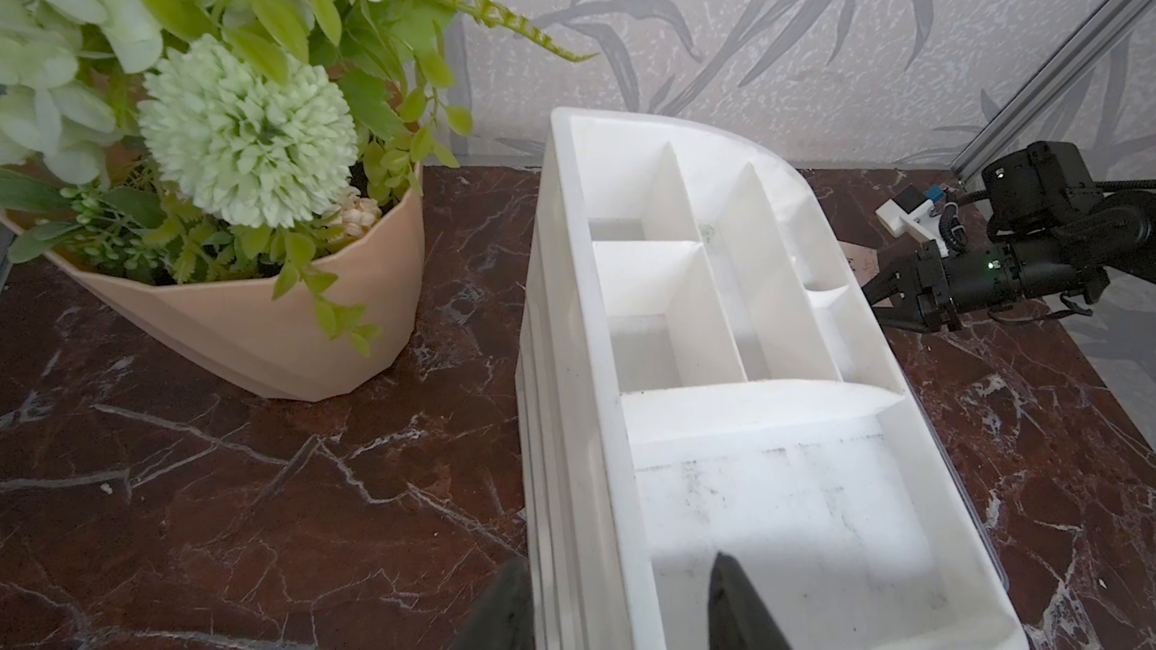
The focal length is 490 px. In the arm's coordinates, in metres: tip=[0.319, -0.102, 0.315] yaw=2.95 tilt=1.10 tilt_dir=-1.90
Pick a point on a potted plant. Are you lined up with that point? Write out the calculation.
Potted plant: pixel (199, 74)
Spot straight below the gripper: (510, 648)
Offset right in the picture ≈ -0.136 m
Offset up in the picture ≈ 0.136 m
Picture right, in the arm's axes = (cos(yaw), sin(yaw)) = (cos(2.95), sin(2.95)) = (-0.982, 0.190)
Picture up, in the arm's axes = (-sin(yaw), cos(yaw)) = (-0.190, -0.982)
Move = offset right * picture right + offset up * picture up = -0.136 * (-0.982, 0.190) + 0.136 * (-0.190, -0.982) = (0.108, -0.159) m
Goal = tip + move = (0.319, -0.102) + (0.108, -0.159) = (0.427, -0.261) m
Length of the move = sqrt(0.108^2 + (-0.159)^2) = 0.192 m
Lined up (within 0.02 m)? 0.192 >= 0.02, so no
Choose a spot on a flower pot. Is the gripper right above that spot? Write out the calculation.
Flower pot: pixel (252, 336)
Spot straight below the gripper: (510, 648)
Offset right in the picture ≈ -0.167 m
Offset up in the picture ≈ 0.131 m
Picture right, in the arm's axes = (cos(yaw), sin(yaw)) = (cos(2.95), sin(2.95)) = (-0.982, 0.190)
Picture up, in the arm's axes = (-sin(yaw), cos(yaw)) = (-0.190, -0.982)
Move = offset right * picture right + offset up * picture up = -0.167 * (-0.982, 0.190) + 0.131 * (-0.190, -0.982) = (0.139, -0.160) m
Goal = tip + move = (0.319, -0.102) + (0.139, -0.160) = (0.458, -0.262) m
Length of the move = sqrt(0.139^2 + (-0.160)^2) = 0.212 m
Lined up (within 0.02 m)? 0.212 >= 0.02, so no
